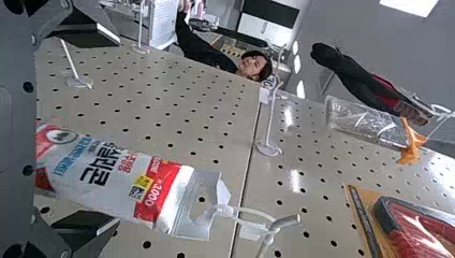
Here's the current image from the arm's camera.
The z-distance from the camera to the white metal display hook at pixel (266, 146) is 12.8 inches.
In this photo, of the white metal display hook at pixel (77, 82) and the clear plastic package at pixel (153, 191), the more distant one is the white metal display hook.
